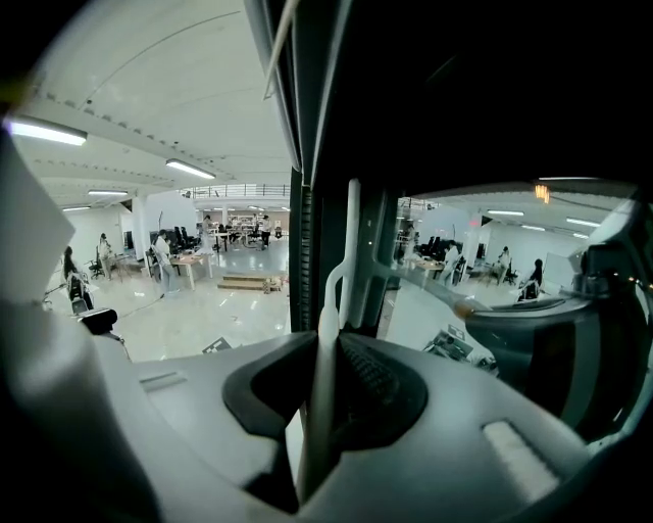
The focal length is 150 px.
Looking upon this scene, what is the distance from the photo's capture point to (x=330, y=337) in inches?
4.14

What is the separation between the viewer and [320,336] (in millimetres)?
106

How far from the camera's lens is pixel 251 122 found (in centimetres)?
132.8

